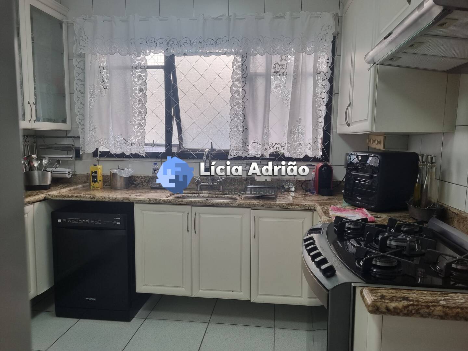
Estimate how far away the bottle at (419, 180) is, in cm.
207.6
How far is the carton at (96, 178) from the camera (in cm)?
311.9
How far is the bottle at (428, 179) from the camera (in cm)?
200.4
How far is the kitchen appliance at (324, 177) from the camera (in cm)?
285.6
